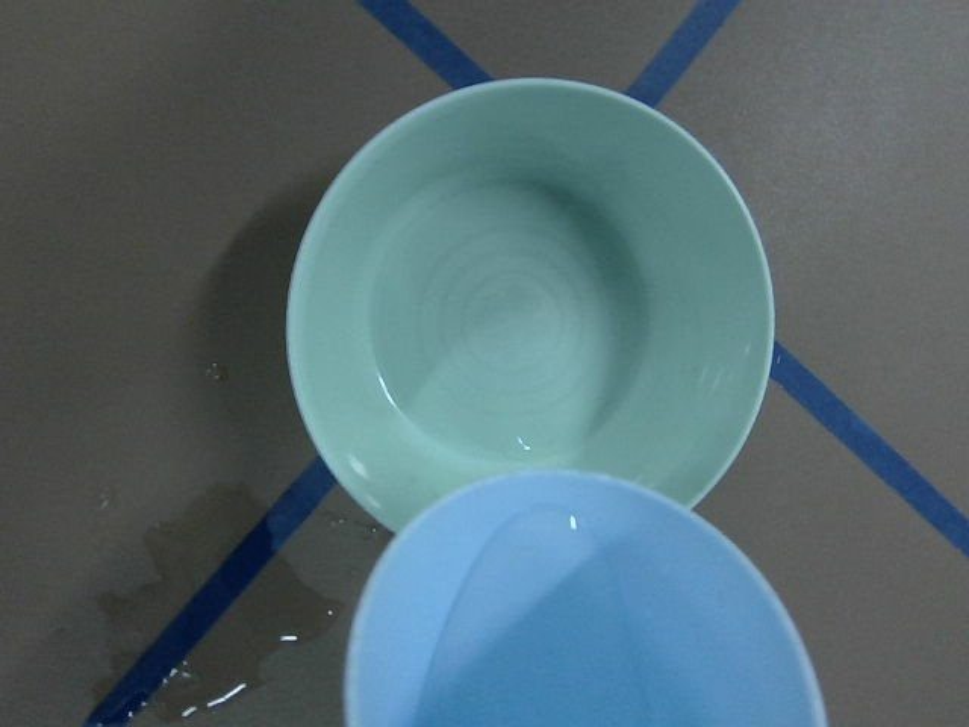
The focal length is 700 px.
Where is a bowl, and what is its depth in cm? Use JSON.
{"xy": [530, 288], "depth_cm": 20.8}
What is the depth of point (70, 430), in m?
0.202
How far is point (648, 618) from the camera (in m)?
0.153
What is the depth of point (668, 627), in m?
0.150
